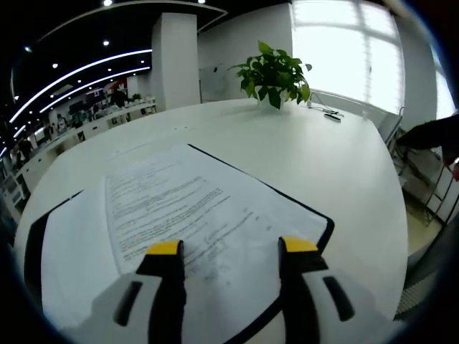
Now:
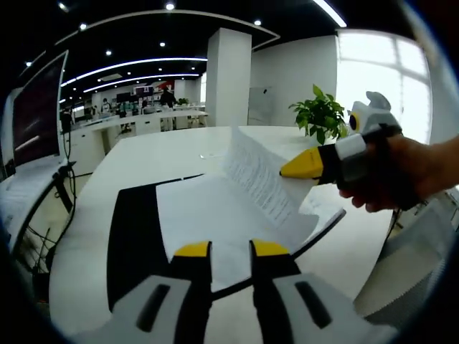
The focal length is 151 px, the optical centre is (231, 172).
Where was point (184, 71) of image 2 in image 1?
[134, 66]
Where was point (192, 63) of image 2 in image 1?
[140, 56]
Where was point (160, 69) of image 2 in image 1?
[109, 69]
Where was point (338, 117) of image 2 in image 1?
[294, 72]
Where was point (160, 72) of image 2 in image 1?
[110, 72]
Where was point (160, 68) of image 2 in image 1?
[109, 68]
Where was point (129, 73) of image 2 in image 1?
[79, 81]
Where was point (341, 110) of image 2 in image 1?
[297, 63]
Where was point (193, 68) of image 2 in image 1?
[142, 61]
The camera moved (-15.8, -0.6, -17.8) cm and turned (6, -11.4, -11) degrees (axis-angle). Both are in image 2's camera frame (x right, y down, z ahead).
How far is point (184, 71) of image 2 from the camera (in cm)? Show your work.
In image 1: (134, 66)
Lens distortion: too large to triangulate
Depth: about 547.2 cm
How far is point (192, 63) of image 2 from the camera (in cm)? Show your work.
In image 1: (140, 56)
Lens distortion: too large to triangulate
Depth: about 508.4 cm
